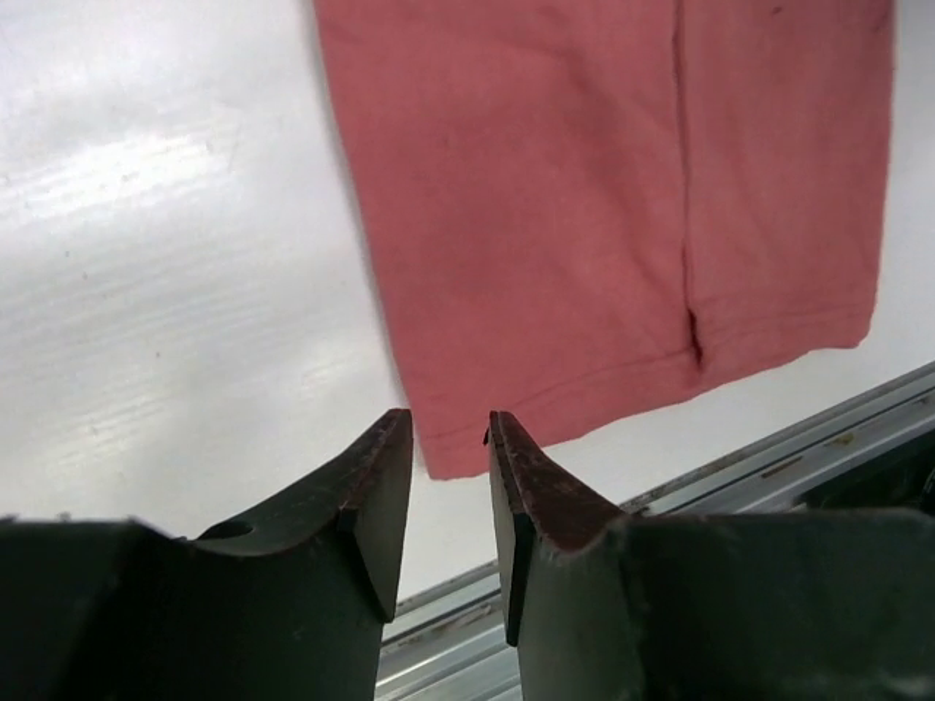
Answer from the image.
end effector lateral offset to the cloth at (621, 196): right: 0.069 meters
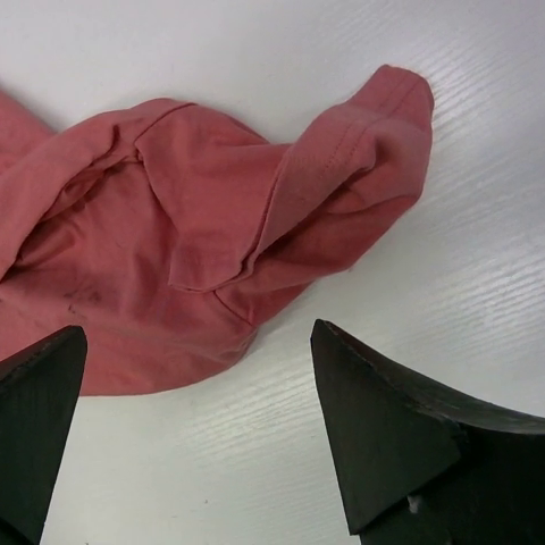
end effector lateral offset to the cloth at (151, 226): left: 0.029 meters
